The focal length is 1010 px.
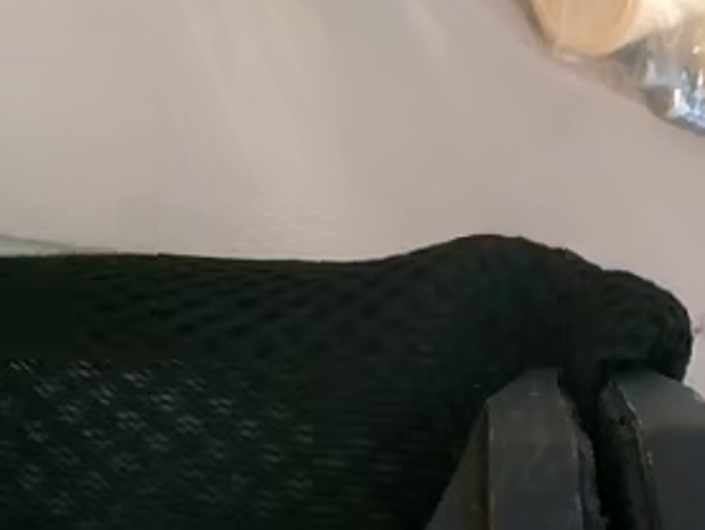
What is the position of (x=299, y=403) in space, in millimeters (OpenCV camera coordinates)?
(-6, 15, 110)

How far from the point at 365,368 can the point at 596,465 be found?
36 millimetres

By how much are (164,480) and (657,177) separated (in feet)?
1.058

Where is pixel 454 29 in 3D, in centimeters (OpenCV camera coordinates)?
(3.7, -8.3, 36.0)

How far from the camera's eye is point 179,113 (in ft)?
0.811

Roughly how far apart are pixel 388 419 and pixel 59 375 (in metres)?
0.038

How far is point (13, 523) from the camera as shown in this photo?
111mm

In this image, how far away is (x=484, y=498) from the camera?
0.072m

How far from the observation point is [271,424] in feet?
0.357

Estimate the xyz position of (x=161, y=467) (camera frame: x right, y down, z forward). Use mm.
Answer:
(-20, 22, 109)

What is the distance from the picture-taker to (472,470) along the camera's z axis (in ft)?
0.249

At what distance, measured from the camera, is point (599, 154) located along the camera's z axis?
0.372 m

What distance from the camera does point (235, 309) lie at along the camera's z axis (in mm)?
120

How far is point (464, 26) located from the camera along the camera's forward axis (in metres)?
0.365

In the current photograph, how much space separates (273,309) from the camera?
4.68 inches

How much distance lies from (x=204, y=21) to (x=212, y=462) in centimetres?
19.0

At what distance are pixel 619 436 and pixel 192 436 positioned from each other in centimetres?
5.0
